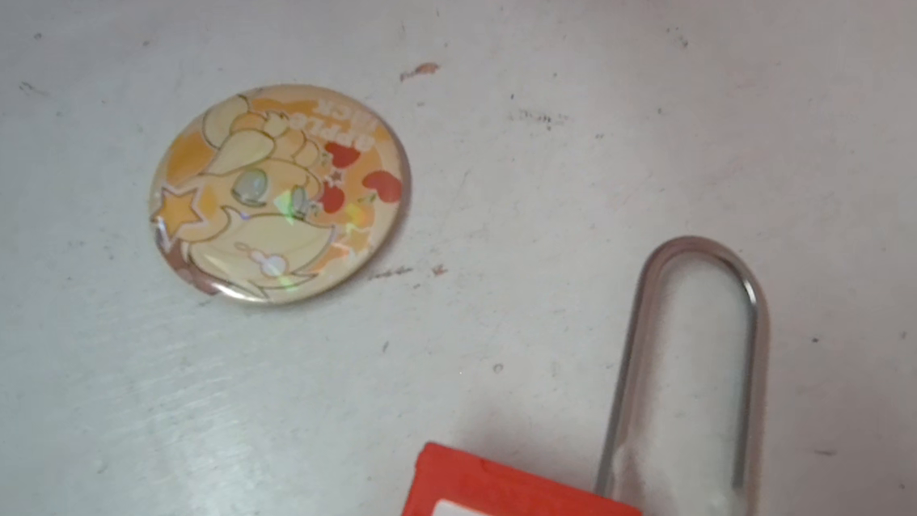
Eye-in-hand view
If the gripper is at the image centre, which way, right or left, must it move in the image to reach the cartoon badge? Left.
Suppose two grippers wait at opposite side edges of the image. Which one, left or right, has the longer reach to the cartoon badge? Right.
